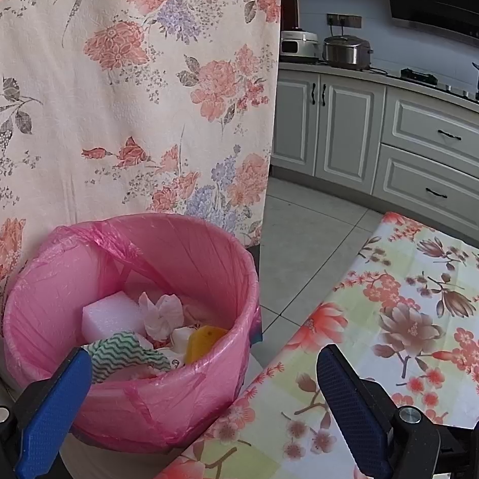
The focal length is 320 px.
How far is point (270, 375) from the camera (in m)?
0.269
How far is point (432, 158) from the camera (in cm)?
120.4
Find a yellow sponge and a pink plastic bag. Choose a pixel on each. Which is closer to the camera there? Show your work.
Yellow sponge: at (201, 342), depth ≈ 31.4 cm
Pink plastic bag: at (187, 257), depth ≈ 37.2 cm
Comparison: 31.4 < 37.2
Closer to the camera: yellow sponge
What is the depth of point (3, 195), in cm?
29.5
